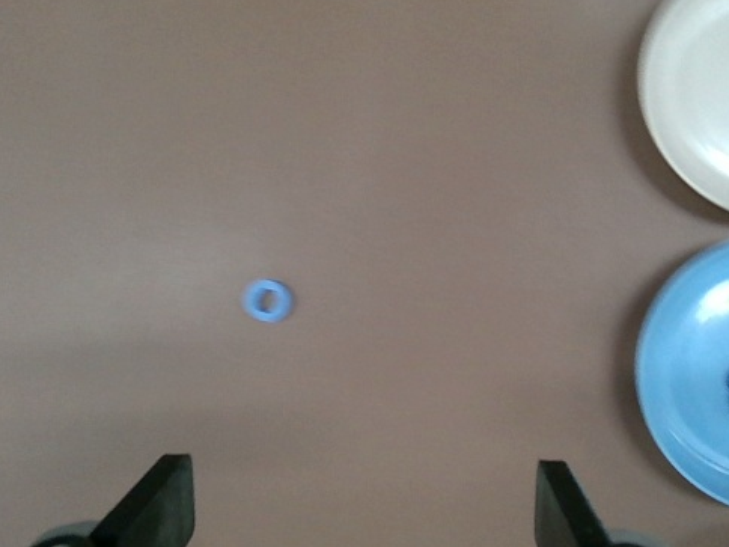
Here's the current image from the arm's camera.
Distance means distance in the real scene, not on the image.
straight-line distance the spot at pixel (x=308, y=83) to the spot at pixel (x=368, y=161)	0.078 m
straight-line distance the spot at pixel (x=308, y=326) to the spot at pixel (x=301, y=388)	0.047 m
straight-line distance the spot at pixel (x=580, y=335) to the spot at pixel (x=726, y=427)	0.121 m
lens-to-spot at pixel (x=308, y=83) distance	0.456 m
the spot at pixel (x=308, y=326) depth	0.451 m
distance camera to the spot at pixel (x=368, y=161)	0.447 m
